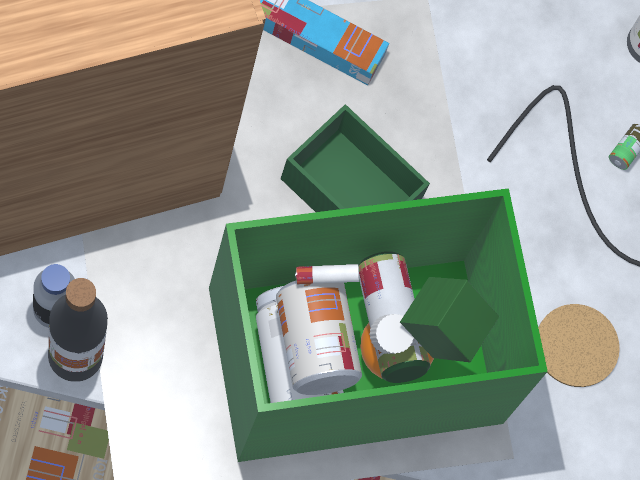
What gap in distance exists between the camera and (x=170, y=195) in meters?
2.430

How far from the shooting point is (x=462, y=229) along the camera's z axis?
2385 mm

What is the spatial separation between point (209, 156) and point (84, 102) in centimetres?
28.7

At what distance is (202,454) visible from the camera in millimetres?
2393

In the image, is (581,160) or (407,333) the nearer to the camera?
(407,333)

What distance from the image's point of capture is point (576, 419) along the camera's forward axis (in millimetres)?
2461

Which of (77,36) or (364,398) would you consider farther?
(364,398)

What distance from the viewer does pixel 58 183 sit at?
7.463ft

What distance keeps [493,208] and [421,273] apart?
0.185m

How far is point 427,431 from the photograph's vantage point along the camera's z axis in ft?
7.924

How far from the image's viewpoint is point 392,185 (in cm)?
251.9

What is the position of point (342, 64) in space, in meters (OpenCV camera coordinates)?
(0.026, -0.202, 2.541)

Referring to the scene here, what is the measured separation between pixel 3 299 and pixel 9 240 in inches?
2.77

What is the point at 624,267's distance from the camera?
8.291 ft

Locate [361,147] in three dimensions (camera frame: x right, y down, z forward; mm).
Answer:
(47, -106, 2518)

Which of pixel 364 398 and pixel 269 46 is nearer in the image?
pixel 364 398

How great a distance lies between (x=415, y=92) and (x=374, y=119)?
0.061m
